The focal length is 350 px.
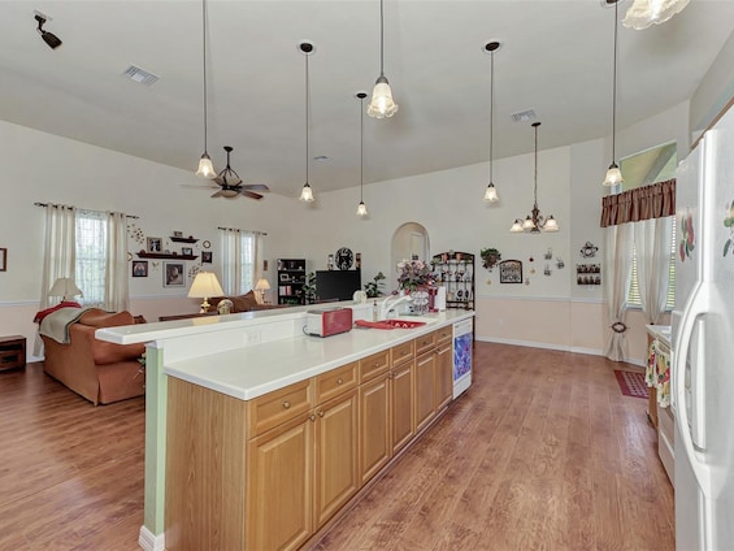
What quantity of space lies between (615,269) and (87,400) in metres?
7.10

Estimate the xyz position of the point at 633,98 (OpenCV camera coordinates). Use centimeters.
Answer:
(324, -217, 439)

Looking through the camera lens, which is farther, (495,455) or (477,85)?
(477,85)

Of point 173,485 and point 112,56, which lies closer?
point 173,485

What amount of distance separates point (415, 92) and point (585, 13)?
1.71 metres

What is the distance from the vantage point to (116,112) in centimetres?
451

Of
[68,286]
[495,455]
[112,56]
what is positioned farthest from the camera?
[68,286]

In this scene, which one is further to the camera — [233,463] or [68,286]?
[68,286]

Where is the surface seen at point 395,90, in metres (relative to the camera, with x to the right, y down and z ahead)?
(0.32, -2.14, 4.05)

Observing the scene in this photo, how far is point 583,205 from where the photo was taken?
5.96 m

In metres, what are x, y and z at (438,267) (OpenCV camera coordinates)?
(1.51, -0.18, 7.49)

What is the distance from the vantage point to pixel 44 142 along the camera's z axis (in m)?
5.23

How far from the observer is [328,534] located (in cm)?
185

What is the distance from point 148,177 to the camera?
651 centimetres

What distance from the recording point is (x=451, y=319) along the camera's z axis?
3567mm

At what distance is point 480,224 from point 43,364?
25.0ft

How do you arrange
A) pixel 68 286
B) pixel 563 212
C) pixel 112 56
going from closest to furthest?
1. pixel 112 56
2. pixel 68 286
3. pixel 563 212

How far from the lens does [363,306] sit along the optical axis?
3245mm

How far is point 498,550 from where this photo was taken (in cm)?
180

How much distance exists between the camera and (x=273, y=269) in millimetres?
9079

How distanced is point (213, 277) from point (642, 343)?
607 centimetres

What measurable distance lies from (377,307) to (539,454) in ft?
5.74

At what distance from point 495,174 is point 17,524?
291 inches
